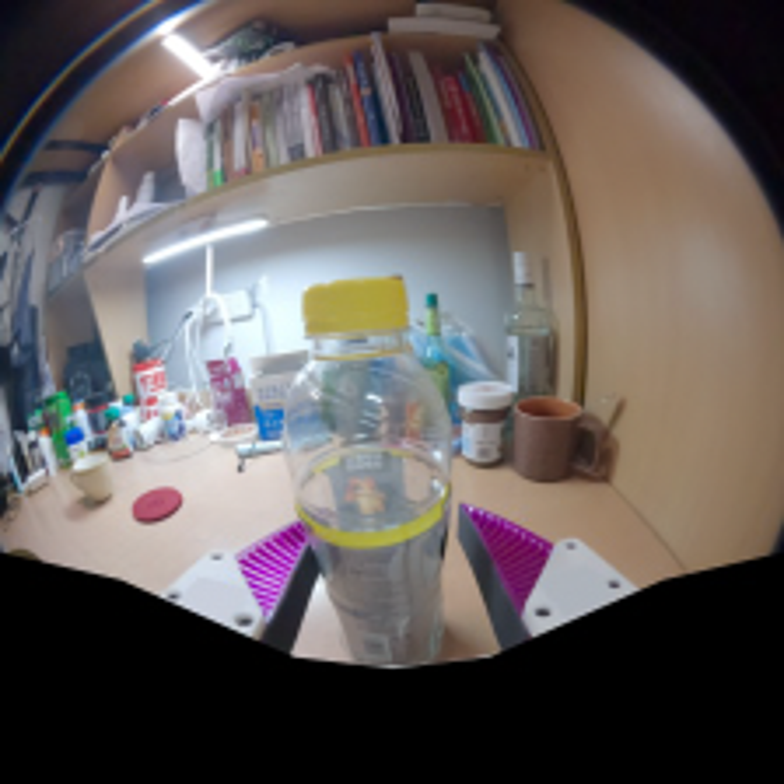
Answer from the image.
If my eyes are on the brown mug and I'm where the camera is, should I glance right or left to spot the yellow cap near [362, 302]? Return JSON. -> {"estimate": "left"}
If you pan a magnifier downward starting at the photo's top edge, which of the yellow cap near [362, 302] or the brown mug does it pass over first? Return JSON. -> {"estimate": "the yellow cap"}
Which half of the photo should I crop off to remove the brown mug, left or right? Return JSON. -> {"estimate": "right"}
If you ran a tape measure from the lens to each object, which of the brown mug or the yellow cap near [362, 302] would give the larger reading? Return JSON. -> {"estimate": "the brown mug"}
